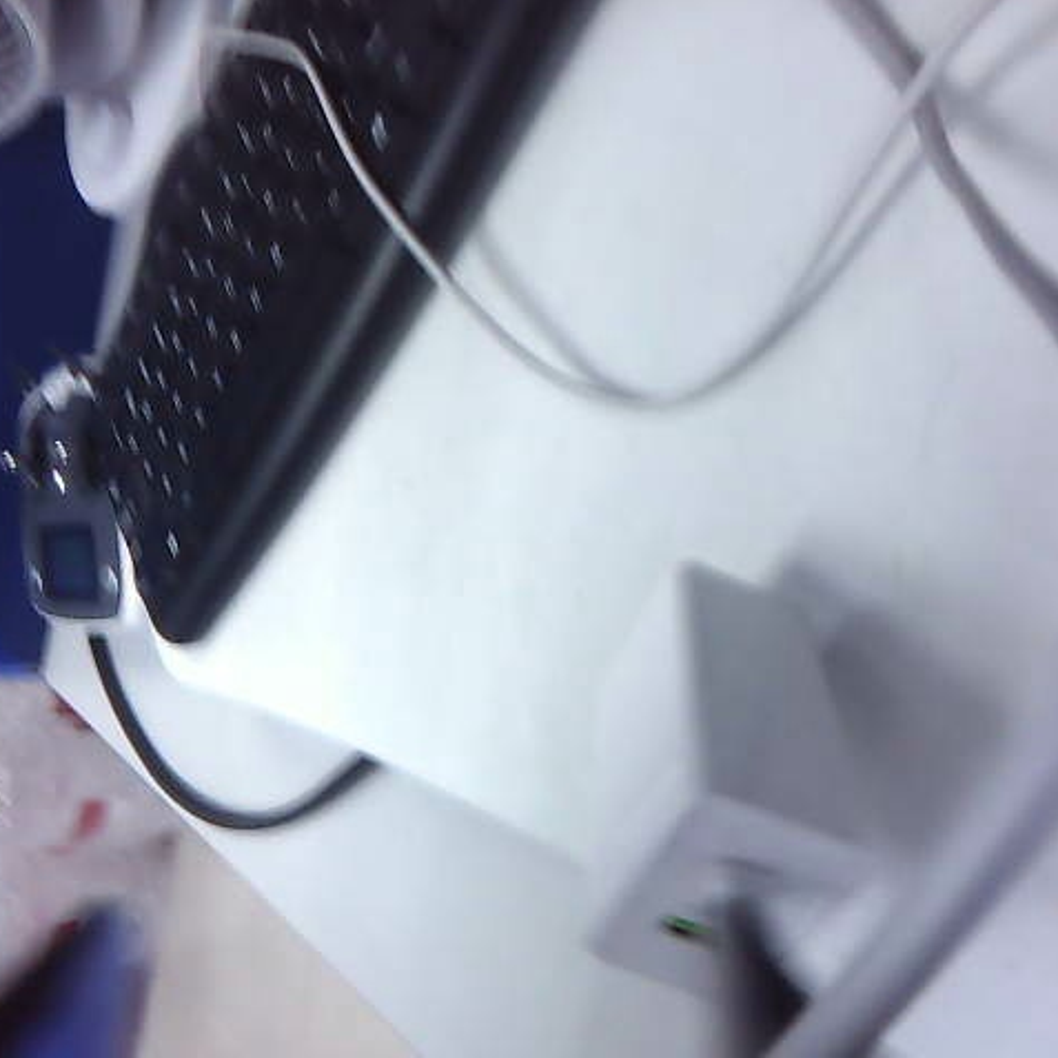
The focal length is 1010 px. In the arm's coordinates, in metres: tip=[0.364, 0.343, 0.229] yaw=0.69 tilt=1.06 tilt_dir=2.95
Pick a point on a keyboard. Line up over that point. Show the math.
Keyboard: pixel (273, 293)
Going straight down, the gripper lands at: (1027, 831)
Offset right in the image ≈ -0.223 m
Offset up in the image ≈ 0.160 m
Image right, in the arm's axes = (cos(yaw), sin(yaw)) = (cos(0.69), sin(0.69)) = (0.771, 0.637)
Image up, in the arm's axes = (-sin(yaw), cos(yaw)) = (-0.637, 0.771)
Move = offset right * image right + offset up * image up = -0.223 * (0.771, 0.637) + 0.160 * (-0.637, 0.771) = (-0.274, -0.019) m
Goal = tip + move = (0.364, 0.343) + (-0.274, -0.019) = (0.090, 0.324) m
Distance to move = sqrt((-0.274)^2 + (-0.019)^2) = 0.275 m
Already lined up (within 0.02 m)? 0.275 >= 0.02, so no
